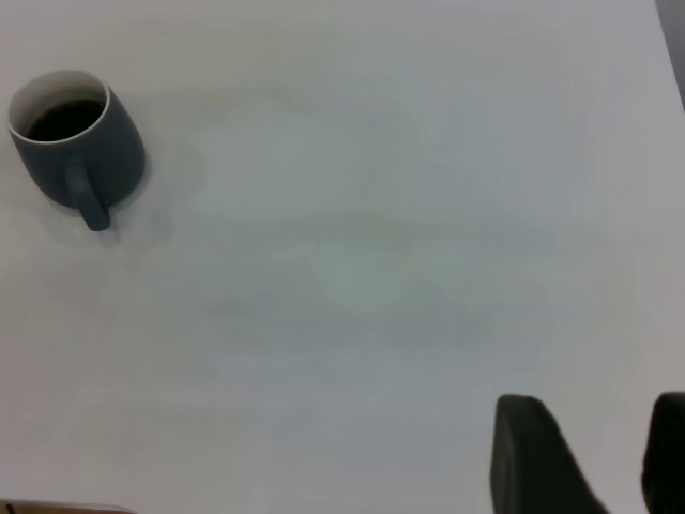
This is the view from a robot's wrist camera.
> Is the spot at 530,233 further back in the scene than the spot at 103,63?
No.
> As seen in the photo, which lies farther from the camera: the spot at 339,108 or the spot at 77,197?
The spot at 339,108.
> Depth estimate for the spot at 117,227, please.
551 mm.
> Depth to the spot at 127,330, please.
504 mm.
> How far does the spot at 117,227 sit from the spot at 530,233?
350 mm.
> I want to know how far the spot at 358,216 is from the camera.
562 mm.
